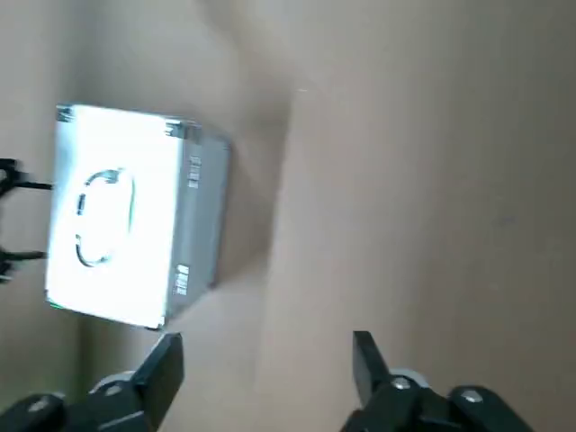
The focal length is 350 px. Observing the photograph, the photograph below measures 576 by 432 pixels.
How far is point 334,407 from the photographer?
53.8 centimetres

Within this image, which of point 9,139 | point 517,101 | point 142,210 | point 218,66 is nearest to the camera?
point 142,210

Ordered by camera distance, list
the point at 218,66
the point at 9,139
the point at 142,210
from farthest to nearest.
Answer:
the point at 9,139 > the point at 218,66 > the point at 142,210

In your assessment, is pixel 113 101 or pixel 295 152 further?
pixel 113 101

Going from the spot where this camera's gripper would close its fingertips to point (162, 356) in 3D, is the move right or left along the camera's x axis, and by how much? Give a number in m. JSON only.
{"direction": "left", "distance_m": 0.036}

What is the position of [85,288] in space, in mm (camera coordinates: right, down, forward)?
(-240, 83, 407)

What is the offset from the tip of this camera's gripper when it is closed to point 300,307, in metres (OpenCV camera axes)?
(0.025, 0.083, 0.377)

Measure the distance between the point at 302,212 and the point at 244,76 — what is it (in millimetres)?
219

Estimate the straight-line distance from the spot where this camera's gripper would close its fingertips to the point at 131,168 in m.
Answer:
0.30

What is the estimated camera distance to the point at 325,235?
1.693 feet

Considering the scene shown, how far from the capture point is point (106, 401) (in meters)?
0.10

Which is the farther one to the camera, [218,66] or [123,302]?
[218,66]

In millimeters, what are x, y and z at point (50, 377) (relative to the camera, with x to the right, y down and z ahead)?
(-428, 287, 620)

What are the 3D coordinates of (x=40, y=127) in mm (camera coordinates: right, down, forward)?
(-417, -151, 578)

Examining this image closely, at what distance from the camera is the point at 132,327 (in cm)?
58.2

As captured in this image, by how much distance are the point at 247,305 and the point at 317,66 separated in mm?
373

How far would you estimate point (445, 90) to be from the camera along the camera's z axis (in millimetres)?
471

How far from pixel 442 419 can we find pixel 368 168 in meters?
0.43

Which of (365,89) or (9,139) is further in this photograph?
(9,139)

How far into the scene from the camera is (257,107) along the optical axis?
0.52 meters

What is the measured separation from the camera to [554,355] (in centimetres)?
47.9

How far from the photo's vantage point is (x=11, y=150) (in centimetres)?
59.1

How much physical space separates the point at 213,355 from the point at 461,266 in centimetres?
40.3

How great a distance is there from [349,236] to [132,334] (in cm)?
39.7

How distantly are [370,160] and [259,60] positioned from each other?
0.22 metres

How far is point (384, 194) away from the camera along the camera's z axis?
1.630ft

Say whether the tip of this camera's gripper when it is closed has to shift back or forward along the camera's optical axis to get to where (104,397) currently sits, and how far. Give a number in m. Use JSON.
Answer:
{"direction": "back", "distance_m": 0.059}
